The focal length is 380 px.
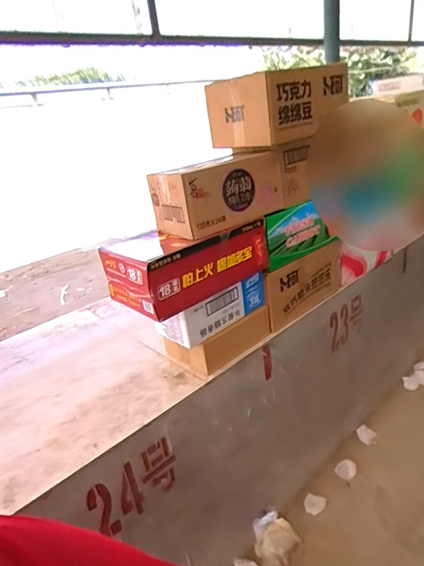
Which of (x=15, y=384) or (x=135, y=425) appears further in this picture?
(x=15, y=384)

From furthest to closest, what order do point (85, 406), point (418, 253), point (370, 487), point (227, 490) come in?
point (418, 253), point (370, 487), point (227, 490), point (85, 406)

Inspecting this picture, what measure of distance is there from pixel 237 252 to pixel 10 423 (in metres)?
0.752

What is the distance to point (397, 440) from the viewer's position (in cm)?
174.7

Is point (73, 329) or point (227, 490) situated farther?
point (73, 329)

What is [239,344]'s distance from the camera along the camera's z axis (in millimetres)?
1126

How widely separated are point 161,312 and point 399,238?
4.048 ft

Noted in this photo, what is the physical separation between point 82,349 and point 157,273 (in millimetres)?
540

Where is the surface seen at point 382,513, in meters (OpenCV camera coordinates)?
(0.649, 0.877, 1.467)

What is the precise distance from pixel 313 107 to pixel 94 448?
1106mm

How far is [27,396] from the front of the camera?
1113 mm

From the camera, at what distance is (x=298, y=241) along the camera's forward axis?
3.960 ft

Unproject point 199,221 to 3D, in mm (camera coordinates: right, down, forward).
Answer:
(-33, -160, 990)

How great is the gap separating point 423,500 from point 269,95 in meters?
1.573

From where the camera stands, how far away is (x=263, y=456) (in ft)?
4.250

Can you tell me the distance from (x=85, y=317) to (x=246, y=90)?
969mm

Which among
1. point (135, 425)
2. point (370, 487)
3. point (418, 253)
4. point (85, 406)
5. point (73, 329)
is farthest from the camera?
point (418, 253)

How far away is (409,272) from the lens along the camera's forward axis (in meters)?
1.702

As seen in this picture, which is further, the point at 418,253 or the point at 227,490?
the point at 418,253

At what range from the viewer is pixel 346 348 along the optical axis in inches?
60.17

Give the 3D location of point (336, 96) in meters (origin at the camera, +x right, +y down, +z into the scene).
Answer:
(0.391, -0.586, 1.197)

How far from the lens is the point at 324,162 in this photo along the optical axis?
1307 millimetres

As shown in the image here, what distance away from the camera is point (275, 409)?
4.190 ft
